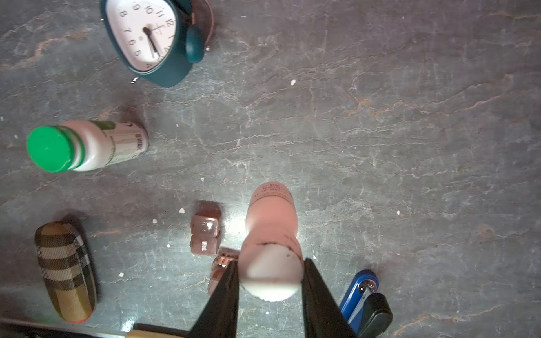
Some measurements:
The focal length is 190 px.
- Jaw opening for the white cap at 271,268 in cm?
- approx. 2.9 centimetres
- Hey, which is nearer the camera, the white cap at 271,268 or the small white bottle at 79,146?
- the white cap
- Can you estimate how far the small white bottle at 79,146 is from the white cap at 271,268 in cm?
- approx. 21.3 centimetres
